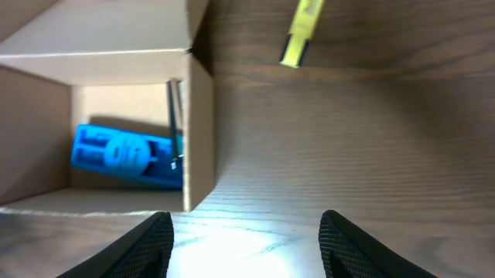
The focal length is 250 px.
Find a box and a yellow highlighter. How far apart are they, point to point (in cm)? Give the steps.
Box: at (93, 52), depth ≈ 21.2 cm
Yellow highlighter: at (306, 22), depth ≈ 28.1 cm
Difference in the image plane ≈ 20.6 cm
Depth difference = 28.1 - 21.2 = 6.9 cm
Straight-line distance = √(difference in the image plane² + depth difference²) = √(20.6² + 6.9²) = 21.7 cm
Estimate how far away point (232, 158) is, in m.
0.30
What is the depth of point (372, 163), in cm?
28.8
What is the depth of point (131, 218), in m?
0.31
